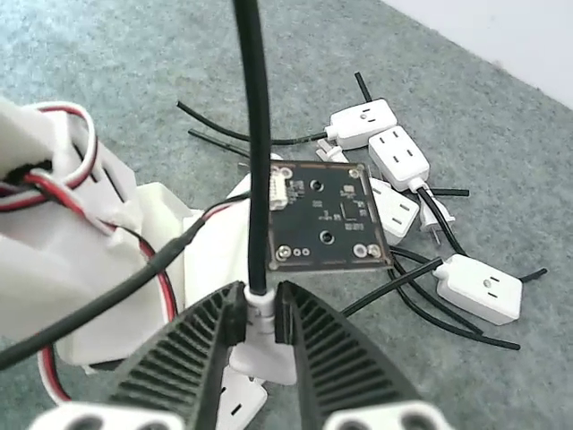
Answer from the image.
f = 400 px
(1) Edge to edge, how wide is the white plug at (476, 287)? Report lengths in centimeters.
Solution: 3.2 centimetres
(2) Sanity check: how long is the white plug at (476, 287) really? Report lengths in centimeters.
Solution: 5.6 centimetres
